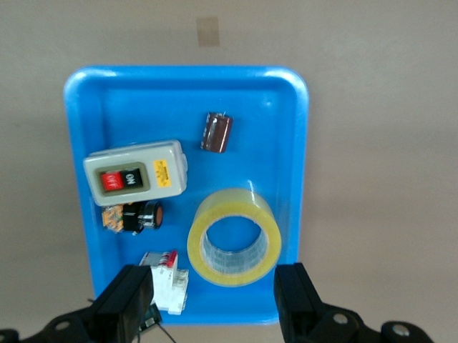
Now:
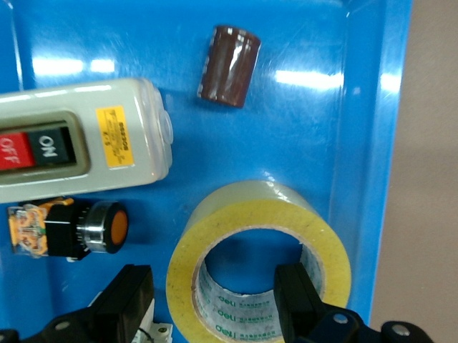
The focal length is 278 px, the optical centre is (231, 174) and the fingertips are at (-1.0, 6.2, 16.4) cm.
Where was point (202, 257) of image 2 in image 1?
[205, 231]
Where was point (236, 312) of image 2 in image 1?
[224, 261]
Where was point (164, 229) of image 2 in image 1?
[182, 215]
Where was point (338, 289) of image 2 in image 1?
[275, 245]
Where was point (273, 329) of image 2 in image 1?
[243, 269]
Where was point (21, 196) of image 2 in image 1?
[116, 202]
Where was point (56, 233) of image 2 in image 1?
[128, 219]
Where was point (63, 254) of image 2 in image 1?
[131, 230]
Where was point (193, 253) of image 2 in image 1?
[200, 227]
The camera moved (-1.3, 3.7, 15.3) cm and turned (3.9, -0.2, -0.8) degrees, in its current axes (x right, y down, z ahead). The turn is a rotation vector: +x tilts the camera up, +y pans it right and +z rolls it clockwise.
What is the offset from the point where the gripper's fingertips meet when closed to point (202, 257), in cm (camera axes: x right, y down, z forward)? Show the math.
Same point in image 1: (205, 231)
Lens distortion: small
Corrected for the turn = (205, 231) rotated by (-3.9, 0.2, 0.8) degrees = (205, 251)
Parallax in y = 251 − 257 = -6 px, too small to triangulate
Depth ≈ 16.0 cm
Right of the camera = (x − centre x) × depth ÷ focal length = (202 − 231) × 16.0 ÷ 278 = -1.7 cm
Down from the camera = (y − centre y) × depth ÷ focal length = (257 − 174) × 16.0 ÷ 278 = 4.8 cm
From the fingertips = (right, down, depth) − fingertips = (-1.7, 4.8, 16.0) − (-1.0, 6.2, 16.4) = (-0.7, -1.4, -0.4) cm
Between the fingers? maybe
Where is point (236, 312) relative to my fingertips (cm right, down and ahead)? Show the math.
Same point in image 1: (224, 261)
Lens distortion: small
Corrected for the turn = (224, 261) rotated by (-3.9, 0.2, 0.8) degrees = (223, 282)
Parallax in y = 282 − 312 = -30 px
Pixels from centre = 282 − 174 = 108 px
Depth = (focal length × move down − pixels from centre × move ahead) ÷ parallax = (278 × 3.7 − 108 × 15.3) ÷ (-30) = (1028.6 − 1652.4) ÷ (-30) = -623.8 ÷ (-30) = 20.8 cm
Right of the camera = (x − centre x) × depth ÷ focal length = (236 − 231) × 20.8 ÷ 278 = 0.4 cm
Down from the camera = (y − centre y) × depth ÷ focal length = (312 − 174) × 20.8 ÷ 278 = 10.3 cm
From the fingertips = (right, down, depth) − fingertips = (0.4, 10.3, 20.8) − (-1.0, 6.2, 16.4) = (1.4, 4.1, 4.4) cm
Between the fingers? no
